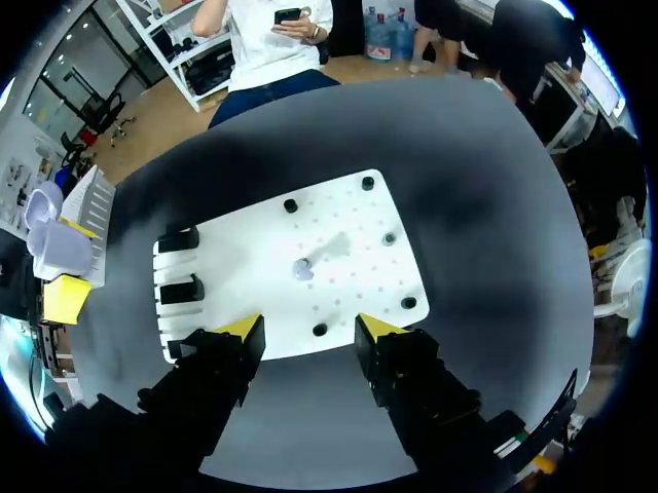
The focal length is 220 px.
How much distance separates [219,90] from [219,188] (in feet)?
6.188

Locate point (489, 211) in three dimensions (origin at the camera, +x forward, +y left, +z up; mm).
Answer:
(194, -202, 33)

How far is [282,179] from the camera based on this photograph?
0.241m

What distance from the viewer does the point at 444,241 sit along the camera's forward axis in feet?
0.637

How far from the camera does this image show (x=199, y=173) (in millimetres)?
267

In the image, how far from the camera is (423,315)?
17.2 centimetres

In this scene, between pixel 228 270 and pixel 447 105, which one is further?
pixel 447 105

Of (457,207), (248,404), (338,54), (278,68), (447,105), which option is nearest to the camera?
(248,404)

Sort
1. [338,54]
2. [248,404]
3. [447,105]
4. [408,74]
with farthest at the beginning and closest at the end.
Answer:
[338,54] > [408,74] > [447,105] > [248,404]

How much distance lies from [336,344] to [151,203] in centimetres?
33.1

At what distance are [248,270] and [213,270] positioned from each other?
0.142ft

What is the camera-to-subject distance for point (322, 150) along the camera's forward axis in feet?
0.804

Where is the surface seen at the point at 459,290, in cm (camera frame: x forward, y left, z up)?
(17.8, -14.0, -5.0)

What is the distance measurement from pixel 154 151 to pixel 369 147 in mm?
2061

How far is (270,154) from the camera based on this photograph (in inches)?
10.03

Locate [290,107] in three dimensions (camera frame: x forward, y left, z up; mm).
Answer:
(278, 39, 196)

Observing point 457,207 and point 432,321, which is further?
point 457,207

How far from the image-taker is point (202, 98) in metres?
1.369

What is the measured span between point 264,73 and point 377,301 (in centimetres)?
89.3

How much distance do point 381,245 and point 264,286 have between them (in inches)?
4.59

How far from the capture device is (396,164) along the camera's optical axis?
0.226 m

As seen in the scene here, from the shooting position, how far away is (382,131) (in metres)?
0.242

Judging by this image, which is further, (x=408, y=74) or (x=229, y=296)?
(x=408, y=74)
